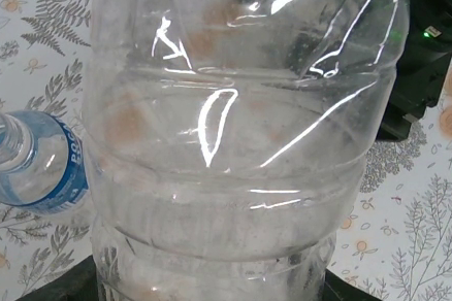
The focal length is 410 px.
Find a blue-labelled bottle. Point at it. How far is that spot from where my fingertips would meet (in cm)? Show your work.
Where the fingertips would meet: at (202, 258), depth ~ 14.9 cm
Blue-labelled bottle: at (39, 170), depth ~ 23.7 cm
Ahead = object depth - fingertip depth = 23.7 - 14.9 = 8.8 cm
Right of the fingertips ~ -9.5 cm
Down from the fingertips ~ -4.0 cm
Total distance = sqrt(ahead**2 + right**2 + down**2) = sqrt(8.8**2 + (-9.5)**2 + (-4.0)**2) = 13.6 cm
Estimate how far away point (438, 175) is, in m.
0.359
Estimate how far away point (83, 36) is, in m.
0.391
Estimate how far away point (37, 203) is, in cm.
25.1
